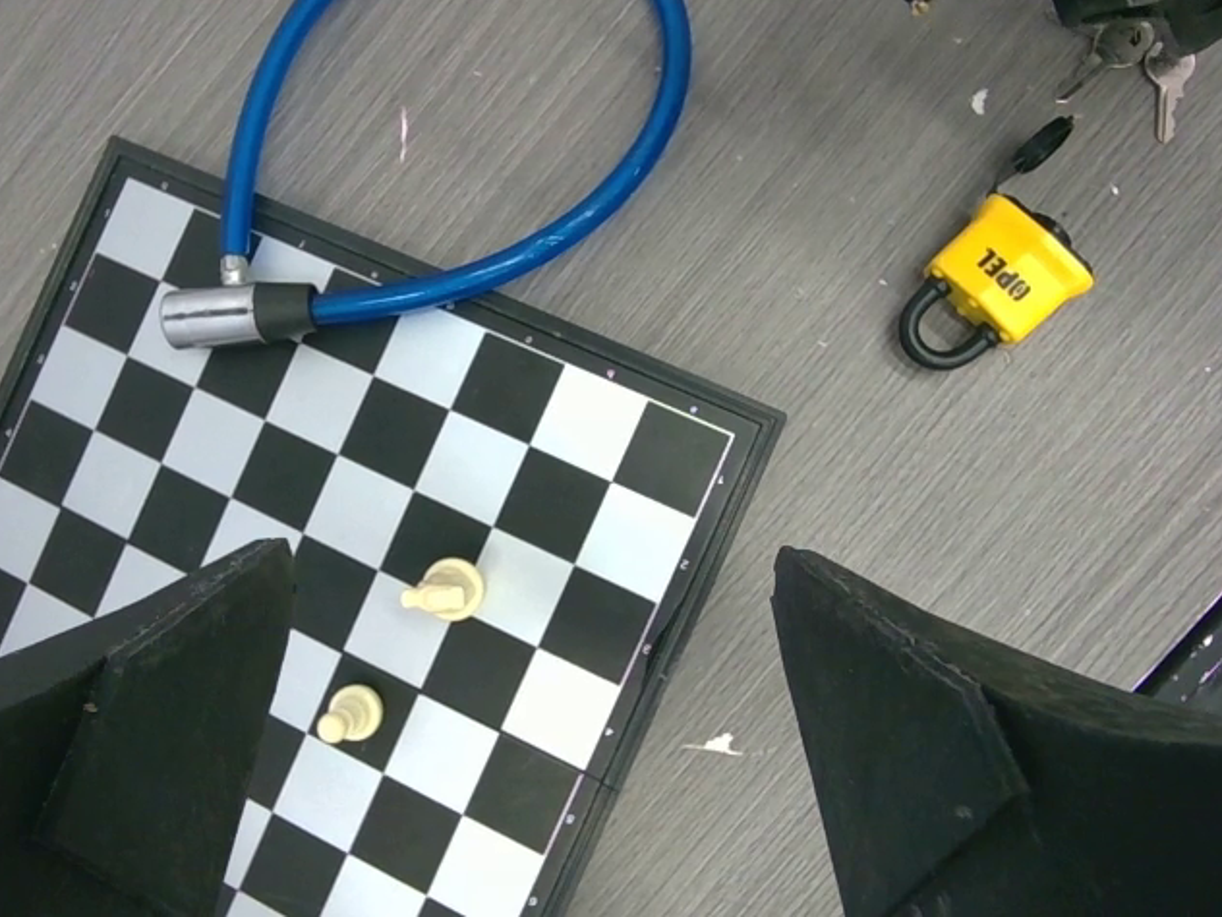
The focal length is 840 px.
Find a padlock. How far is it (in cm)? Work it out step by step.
Pixel: (1008, 269)
Endpoints: (968, 223), (1067, 301)
Apparent size = sqrt((1067 - 968)**2 + (301 - 223)**2) = 126 px
Physical size ~ 4.5 cm
Depth = focal length * physical size / apparent size = 840 * 4.5 / 126 = 30.0 cm
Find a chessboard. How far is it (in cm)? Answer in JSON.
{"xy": [422, 438], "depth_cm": 33.9}
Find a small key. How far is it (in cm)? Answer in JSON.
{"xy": [1168, 70], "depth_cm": 32.6}
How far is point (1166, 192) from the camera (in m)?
0.324
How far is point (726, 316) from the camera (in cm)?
34.6
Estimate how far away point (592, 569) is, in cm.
32.7
